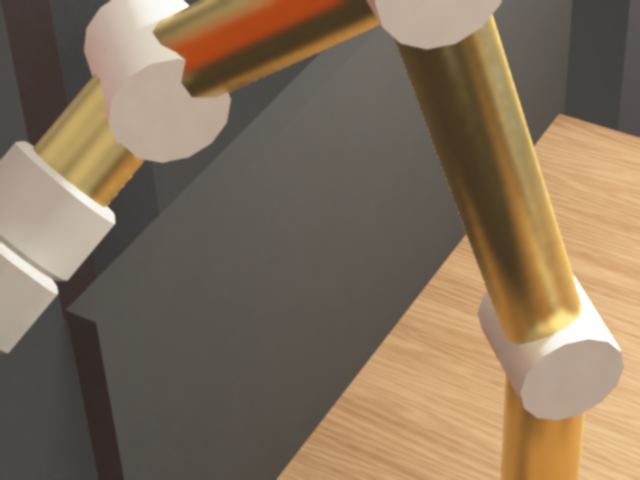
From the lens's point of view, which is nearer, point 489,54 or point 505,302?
point 489,54

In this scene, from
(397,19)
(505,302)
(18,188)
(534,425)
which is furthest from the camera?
(534,425)

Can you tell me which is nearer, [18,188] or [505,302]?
[18,188]

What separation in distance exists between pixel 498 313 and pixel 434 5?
238 mm

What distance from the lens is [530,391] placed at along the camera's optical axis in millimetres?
929

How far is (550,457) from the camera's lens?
98.9cm

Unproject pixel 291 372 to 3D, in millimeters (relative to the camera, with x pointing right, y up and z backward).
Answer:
(-19, -89, -1110)

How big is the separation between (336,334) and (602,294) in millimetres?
236

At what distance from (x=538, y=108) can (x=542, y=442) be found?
0.476m

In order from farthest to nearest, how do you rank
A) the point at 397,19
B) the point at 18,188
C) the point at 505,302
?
1. the point at 505,302
2. the point at 18,188
3. the point at 397,19

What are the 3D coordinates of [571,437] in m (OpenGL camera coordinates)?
(0.150, -0.118, -0.985)

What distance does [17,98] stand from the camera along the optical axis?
301.2cm

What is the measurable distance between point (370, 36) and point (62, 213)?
11.93 inches

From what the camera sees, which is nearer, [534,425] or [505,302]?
[505,302]

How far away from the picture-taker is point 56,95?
7.342 feet

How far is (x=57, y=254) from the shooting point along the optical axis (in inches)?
32.86

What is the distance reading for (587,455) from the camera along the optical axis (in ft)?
3.774

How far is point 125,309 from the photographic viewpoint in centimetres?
88.9

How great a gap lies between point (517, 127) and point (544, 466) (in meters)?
0.260

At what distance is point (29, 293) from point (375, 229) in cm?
39.1

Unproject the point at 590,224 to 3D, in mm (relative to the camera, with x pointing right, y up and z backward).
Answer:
(218, 13, -1335)

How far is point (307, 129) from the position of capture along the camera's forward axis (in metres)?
1.016

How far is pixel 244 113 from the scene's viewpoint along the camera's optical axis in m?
2.950
